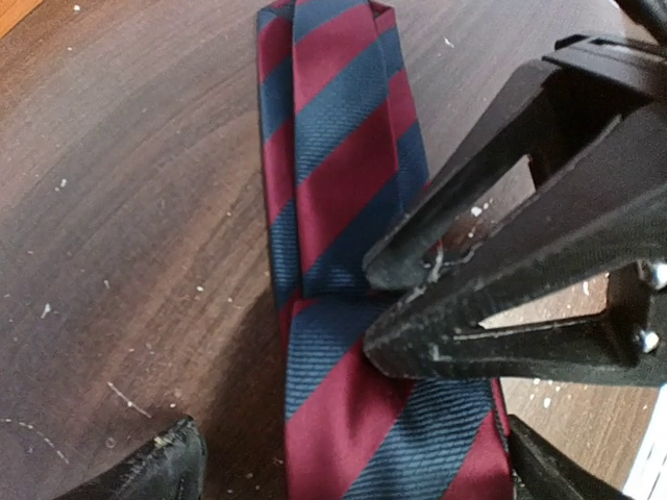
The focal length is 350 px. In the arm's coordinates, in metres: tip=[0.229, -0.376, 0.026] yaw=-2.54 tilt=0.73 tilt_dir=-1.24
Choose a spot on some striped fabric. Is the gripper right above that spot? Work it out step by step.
Striped fabric: pixel (369, 436)
Where the gripper would land: (346, 439)
Error right in the picture ≈ 0.000 m
Error up in the picture ≈ 0.006 m
Picture right, in the arm's axes = (cos(yaw), sin(yaw)) = (cos(-2.54), sin(-2.54)) = (-0.824, -0.566)
Picture up, in the arm's axes = (-sin(yaw), cos(yaw)) = (0.566, -0.824)
Move = error right × picture right + error up × picture up = 0.000 × (-0.824, -0.566) + 0.006 × (0.566, -0.824) = (0.003, -0.005) m
New position = tip + move = (0.229, -0.376) + (0.003, -0.005) = (0.232, -0.381) m
Distance to move = √(0.003² + (-0.005)²) = 0.006 m
Lined up (within 0.02 m)? 0.006 < 0.02, so yes
